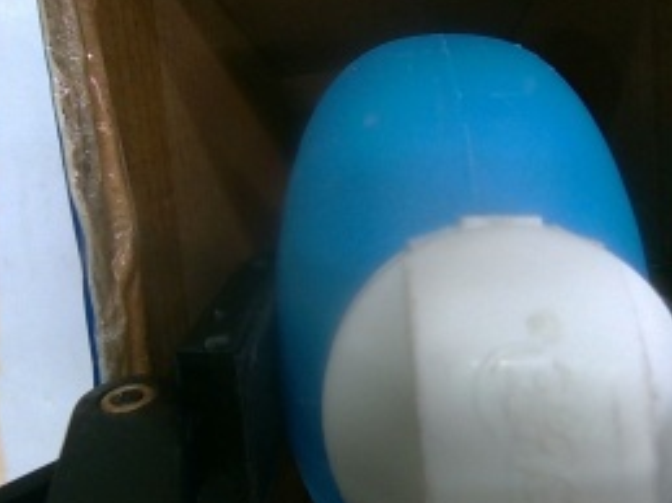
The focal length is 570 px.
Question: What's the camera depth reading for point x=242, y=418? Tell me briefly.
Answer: Close to 70 mm.

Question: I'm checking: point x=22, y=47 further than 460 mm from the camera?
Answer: No.

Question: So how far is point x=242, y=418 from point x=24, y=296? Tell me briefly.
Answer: roughly 236 mm

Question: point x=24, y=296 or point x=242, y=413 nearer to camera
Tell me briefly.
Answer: Point x=242, y=413, by the look of it.

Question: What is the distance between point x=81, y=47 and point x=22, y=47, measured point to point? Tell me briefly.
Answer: approx 218 mm

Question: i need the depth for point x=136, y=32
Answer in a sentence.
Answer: It's roughly 96 mm from the lens.

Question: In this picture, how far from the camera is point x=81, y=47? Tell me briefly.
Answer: Depth: 80 mm.

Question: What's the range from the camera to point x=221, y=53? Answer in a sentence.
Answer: I'd say 134 mm.

